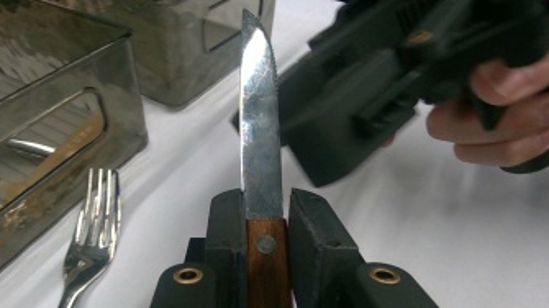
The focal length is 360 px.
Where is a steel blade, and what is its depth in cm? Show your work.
Pixel: (259, 128)
Endpoints: (241, 114), (277, 113)
Span in pixels = √((277 - 241)² + (114 - 113)²) = 36 px
True span ≈ 1.2 cm
Distance = focal length · true span / span in pixels = 360 · 1.2 / 36 = 12.0 cm
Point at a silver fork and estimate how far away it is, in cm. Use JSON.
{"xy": [95, 240], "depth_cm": 19.2}
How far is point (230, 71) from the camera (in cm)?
30.4
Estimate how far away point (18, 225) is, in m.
0.17
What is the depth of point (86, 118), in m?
0.18
